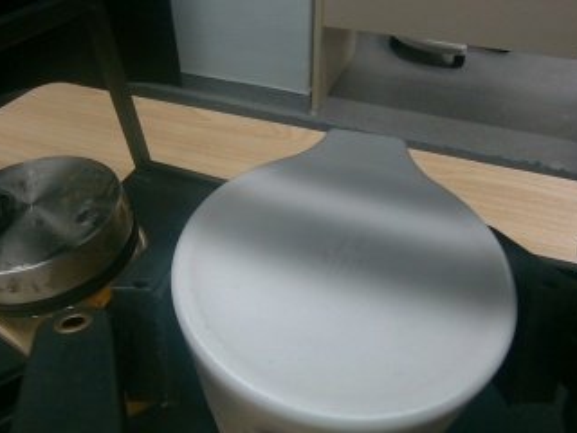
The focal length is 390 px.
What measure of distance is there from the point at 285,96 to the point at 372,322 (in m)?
1.689

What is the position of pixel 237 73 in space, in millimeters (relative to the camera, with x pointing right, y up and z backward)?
(-219, 611, -1673)

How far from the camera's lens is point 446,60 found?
194.7 centimetres

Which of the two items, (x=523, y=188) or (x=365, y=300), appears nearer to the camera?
(x=365, y=300)

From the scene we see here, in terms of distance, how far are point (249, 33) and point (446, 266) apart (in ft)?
5.364

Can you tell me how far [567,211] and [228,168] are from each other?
27.5cm

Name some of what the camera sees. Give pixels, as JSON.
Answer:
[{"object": "white-capped glass jar", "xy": [341, 291]}]

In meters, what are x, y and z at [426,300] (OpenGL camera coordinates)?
(0.025, -0.015, -0.070)

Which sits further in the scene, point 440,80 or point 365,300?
point 440,80

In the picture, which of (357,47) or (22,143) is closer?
(22,143)

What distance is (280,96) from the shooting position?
167.0 cm

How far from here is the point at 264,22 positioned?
147.9cm

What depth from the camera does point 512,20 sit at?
1.178 m

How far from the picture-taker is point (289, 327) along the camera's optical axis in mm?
65

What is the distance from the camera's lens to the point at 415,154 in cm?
35.3

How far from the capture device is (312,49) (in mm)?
1488

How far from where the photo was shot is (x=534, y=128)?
149.9 cm

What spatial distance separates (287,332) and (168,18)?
1.646m
